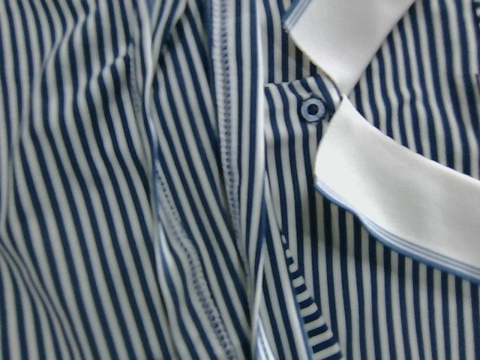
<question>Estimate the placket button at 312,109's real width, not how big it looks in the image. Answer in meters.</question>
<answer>Best guess: 0.010 m.</answer>
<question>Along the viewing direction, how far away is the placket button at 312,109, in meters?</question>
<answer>It's roughly 0.146 m from the lens.</answer>
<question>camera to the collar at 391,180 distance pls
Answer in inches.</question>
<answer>5.7 in or so.</answer>
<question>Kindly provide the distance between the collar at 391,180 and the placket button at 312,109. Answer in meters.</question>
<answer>About 0.044 m apart.</answer>
